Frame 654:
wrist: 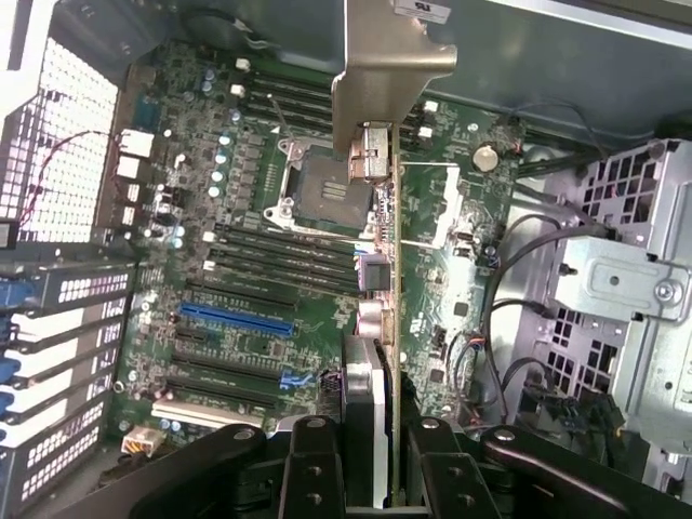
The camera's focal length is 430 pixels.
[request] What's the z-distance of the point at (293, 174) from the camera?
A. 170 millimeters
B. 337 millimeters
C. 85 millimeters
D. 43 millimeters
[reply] B
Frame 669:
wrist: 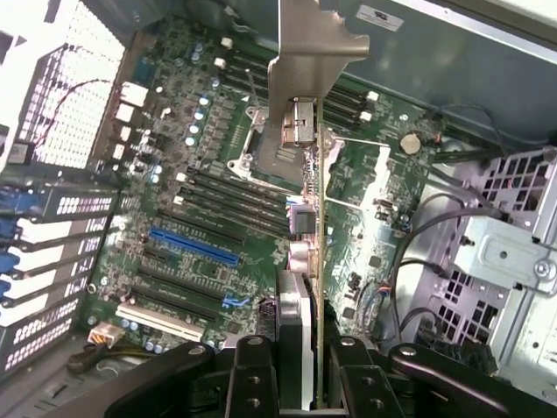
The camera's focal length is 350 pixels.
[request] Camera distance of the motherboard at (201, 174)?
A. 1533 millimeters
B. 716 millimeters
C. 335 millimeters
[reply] C
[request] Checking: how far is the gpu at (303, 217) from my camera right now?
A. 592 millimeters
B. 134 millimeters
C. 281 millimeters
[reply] B
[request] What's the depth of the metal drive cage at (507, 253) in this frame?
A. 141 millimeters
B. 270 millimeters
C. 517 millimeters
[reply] B
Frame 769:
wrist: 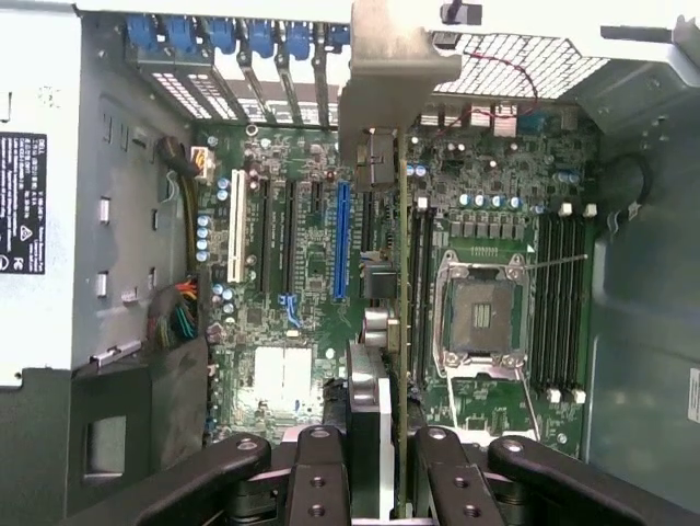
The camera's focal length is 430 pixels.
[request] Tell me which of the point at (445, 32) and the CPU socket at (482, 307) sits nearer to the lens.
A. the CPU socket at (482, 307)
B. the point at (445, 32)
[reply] B
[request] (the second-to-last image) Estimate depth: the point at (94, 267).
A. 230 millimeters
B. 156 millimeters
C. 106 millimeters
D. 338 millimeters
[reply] D
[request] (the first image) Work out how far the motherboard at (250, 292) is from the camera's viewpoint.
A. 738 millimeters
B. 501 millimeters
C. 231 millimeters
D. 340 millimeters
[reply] D
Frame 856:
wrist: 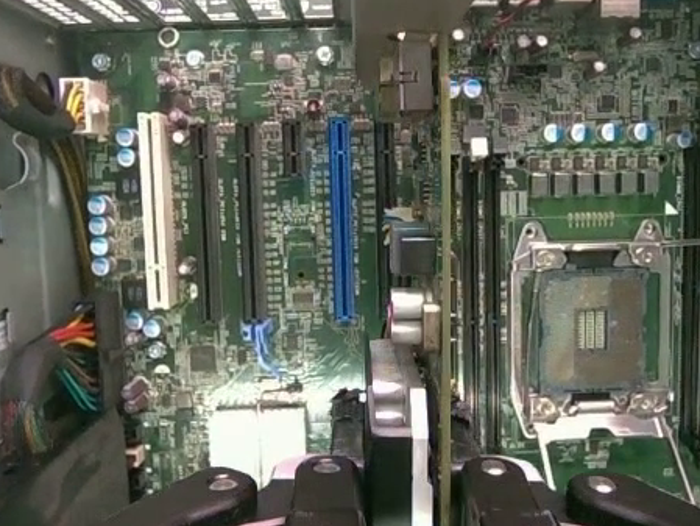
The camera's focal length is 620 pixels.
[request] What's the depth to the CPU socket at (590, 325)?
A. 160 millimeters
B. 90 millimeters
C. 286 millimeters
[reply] C
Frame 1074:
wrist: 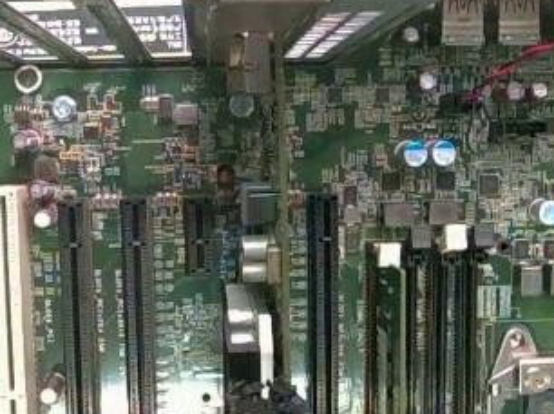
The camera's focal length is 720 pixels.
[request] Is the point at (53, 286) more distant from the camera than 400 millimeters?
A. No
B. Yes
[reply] A
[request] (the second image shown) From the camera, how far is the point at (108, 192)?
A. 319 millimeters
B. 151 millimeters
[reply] A
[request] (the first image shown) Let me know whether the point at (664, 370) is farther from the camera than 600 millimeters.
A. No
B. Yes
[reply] A
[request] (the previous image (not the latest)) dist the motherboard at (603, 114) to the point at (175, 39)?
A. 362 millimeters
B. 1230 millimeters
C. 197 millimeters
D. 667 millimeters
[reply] C
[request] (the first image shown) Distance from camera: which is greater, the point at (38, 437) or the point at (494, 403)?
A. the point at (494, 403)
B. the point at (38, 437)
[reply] A
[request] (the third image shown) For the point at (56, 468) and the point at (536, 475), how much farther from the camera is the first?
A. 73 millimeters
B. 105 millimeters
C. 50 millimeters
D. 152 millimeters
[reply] B
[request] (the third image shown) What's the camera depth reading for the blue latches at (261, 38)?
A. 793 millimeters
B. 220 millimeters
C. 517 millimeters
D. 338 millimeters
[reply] B
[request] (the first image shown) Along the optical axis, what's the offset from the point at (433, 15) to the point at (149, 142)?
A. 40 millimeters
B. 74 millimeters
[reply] B
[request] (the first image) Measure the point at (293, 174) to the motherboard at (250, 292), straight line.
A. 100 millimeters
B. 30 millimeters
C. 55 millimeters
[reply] A
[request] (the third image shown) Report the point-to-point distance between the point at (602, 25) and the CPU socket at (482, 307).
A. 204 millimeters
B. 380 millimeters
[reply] A
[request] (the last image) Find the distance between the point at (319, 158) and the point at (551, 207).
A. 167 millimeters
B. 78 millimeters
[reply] B
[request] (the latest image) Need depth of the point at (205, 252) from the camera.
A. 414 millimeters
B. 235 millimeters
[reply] B
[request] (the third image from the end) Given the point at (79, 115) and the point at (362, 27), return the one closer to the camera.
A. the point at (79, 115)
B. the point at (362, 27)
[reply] B
